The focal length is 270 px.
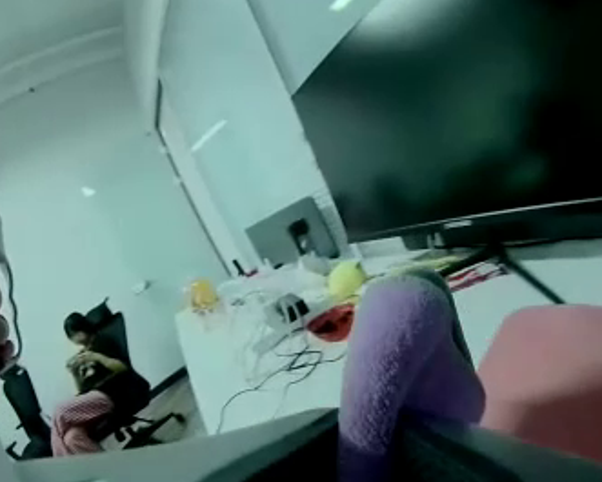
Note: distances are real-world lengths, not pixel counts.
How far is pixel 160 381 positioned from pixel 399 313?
354.9 cm

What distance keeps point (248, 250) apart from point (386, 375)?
1.983 m

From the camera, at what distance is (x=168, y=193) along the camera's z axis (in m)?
3.061

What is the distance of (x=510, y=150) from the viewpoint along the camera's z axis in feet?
0.920

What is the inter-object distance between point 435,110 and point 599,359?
1.246 ft

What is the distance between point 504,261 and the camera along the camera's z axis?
0.392 meters

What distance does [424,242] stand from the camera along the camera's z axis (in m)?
0.640

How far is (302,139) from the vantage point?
94.1 centimetres

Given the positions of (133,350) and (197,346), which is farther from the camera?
(133,350)

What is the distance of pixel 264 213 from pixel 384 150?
1057 mm

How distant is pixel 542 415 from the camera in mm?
145

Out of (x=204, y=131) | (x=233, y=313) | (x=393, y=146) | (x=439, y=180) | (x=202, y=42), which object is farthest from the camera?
(x=204, y=131)

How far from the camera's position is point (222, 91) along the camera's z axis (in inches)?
50.68

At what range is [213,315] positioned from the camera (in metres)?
0.909

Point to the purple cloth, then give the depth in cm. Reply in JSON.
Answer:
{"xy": [404, 355], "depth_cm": 7.6}

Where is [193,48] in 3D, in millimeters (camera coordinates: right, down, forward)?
(-611, -1023, 1364)

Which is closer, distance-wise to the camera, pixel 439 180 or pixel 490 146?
pixel 490 146

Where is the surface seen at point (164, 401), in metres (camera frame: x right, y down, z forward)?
(-1.495, 1.584, 2.565)
